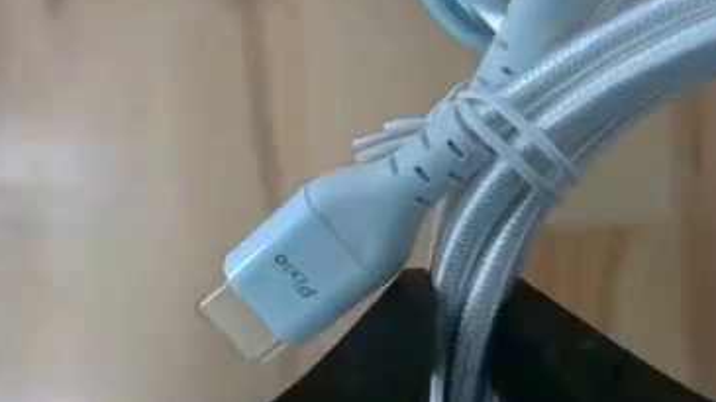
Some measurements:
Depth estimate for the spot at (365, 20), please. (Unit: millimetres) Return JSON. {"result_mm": 160}
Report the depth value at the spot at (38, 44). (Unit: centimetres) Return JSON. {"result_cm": 20}
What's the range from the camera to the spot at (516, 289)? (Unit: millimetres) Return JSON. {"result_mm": 97}
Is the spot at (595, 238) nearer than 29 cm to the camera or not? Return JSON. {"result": true}
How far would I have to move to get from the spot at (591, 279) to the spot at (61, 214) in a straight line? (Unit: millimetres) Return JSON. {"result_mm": 156}
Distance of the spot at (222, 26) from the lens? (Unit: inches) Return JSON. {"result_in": 7}
